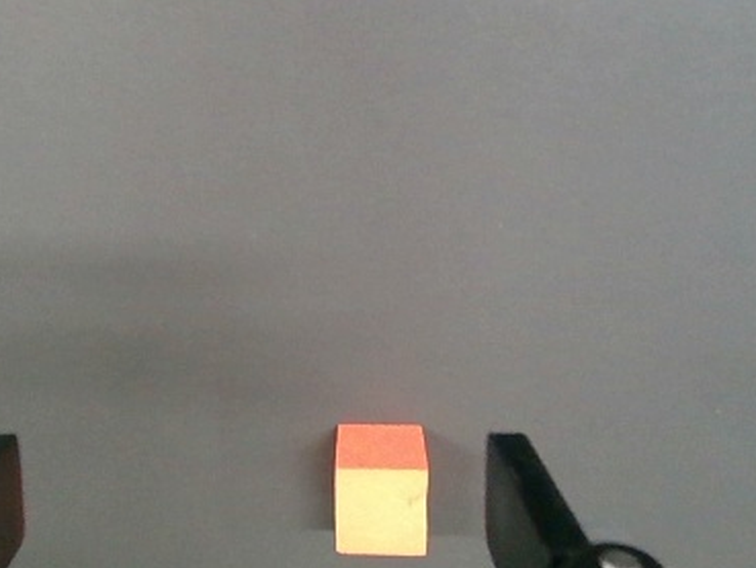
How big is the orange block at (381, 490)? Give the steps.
Physical span ~ 8.4 cm
Opposite edges: (381, 425), (381, 554)
Span in pixels = 554 - 425 = 129 px
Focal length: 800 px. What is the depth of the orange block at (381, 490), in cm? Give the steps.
Depth = focal length * physical span / span in pixels = 800 * 8.4 / 129 = 52.1 cm
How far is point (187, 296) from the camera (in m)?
0.569
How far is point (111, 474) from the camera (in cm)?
59.8
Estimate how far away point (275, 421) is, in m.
0.580
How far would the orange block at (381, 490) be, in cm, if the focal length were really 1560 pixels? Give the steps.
Depth = focal length * physical span / span in pixels = 1560 * 8.4 / 129 = 101.6 cm
